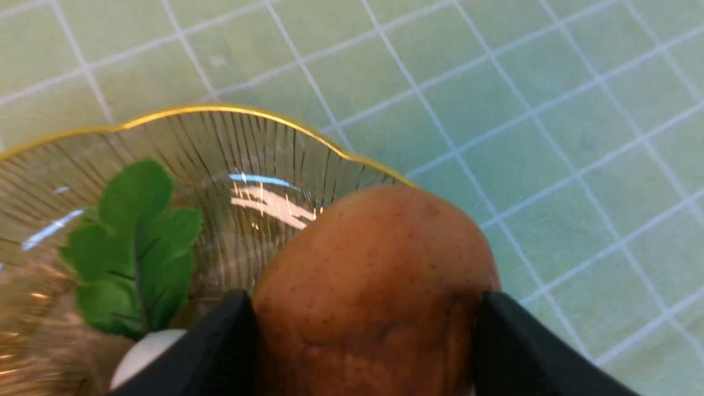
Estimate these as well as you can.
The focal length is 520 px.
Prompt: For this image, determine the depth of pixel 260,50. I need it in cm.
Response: Depth: 27.2 centimetres.

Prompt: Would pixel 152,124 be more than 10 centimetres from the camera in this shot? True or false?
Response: True

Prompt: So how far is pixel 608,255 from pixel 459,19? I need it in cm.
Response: Estimated: 15.4 centimetres.

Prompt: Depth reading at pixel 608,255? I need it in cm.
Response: Pixel 608,255 sits about 26.7 centimetres away.

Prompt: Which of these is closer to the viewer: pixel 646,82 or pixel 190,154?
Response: Pixel 190,154 is closer to the camera.

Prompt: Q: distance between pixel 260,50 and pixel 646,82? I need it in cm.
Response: The distance is about 22.5 centimetres.

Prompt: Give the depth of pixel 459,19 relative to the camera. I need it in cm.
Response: 30.1 centimetres.

